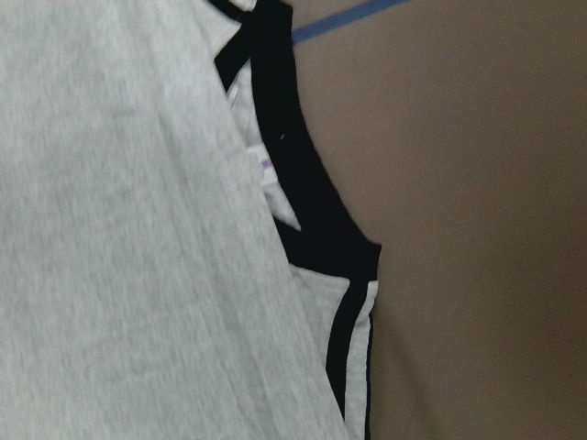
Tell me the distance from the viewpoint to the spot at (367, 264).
24.1 cm from the camera.
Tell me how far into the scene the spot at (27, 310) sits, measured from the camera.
Roughly 25.0 cm.
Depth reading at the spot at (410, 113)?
Depth: 25.7 cm.
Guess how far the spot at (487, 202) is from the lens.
Approximately 24.5 cm.
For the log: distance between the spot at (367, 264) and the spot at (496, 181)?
Approximately 9.0 cm.
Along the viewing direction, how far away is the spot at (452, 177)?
Maybe 24.9 cm.
